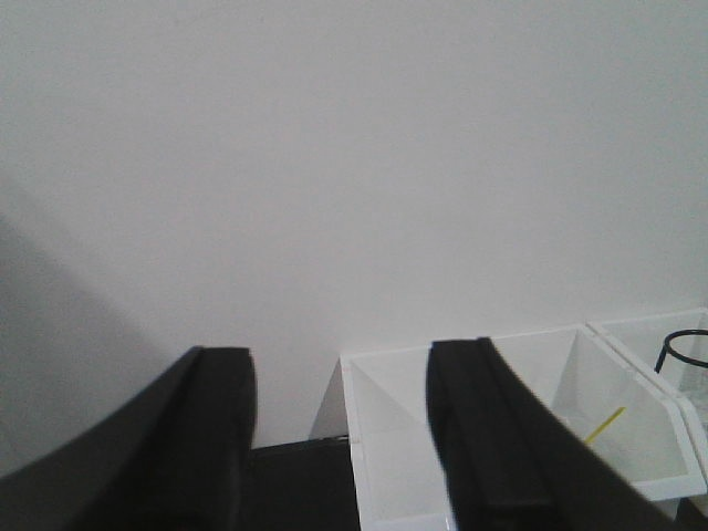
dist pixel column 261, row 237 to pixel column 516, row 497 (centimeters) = 57.9
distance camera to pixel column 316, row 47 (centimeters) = 58.3
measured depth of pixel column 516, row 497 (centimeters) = 6.9
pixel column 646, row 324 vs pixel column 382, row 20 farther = pixel column 646, row 324
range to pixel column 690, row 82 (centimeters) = 61.8
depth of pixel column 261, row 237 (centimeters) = 63.5
